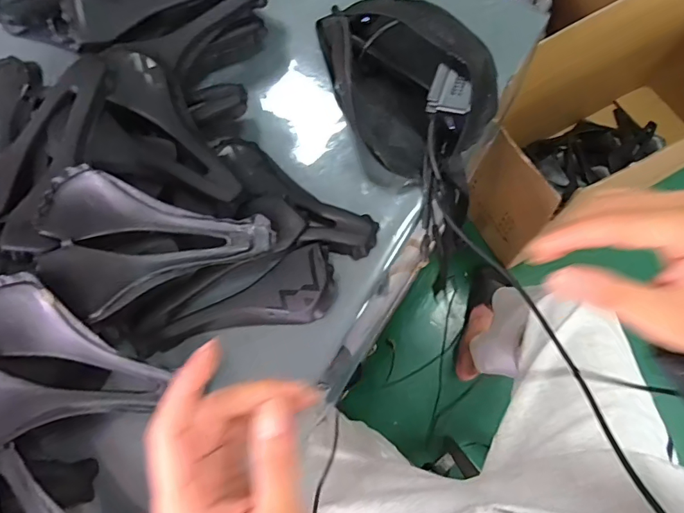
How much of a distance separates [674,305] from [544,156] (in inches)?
54.09

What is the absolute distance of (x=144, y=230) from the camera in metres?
0.50

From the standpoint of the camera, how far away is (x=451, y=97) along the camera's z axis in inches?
19.77

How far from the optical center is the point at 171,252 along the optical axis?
513 mm

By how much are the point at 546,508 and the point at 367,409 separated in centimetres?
84.4

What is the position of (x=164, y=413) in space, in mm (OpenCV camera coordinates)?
(-88, 78, 234)

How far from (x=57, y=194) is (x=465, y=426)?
1.14 meters

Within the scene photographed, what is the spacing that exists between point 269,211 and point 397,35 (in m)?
0.27

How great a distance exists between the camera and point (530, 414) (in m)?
0.66

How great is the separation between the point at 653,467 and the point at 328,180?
514 millimetres

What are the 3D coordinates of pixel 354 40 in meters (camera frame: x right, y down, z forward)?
(0.018, -0.296, 0.606)

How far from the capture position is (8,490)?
452 millimetres

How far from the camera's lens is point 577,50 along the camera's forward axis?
1613 mm

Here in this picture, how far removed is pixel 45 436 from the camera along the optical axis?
566 millimetres

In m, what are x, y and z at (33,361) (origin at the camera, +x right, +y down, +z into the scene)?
(-0.300, 0.102, 0.465)

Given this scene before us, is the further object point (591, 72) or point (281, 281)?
point (591, 72)

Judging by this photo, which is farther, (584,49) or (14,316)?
(584,49)

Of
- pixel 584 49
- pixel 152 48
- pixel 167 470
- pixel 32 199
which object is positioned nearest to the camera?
pixel 167 470

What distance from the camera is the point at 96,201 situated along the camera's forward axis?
1.596 ft

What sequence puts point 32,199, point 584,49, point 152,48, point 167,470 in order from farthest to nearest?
point 584,49 → point 152,48 → point 32,199 → point 167,470

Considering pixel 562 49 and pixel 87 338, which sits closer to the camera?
pixel 87 338

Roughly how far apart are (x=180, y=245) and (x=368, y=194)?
230 millimetres

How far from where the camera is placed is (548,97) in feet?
5.61
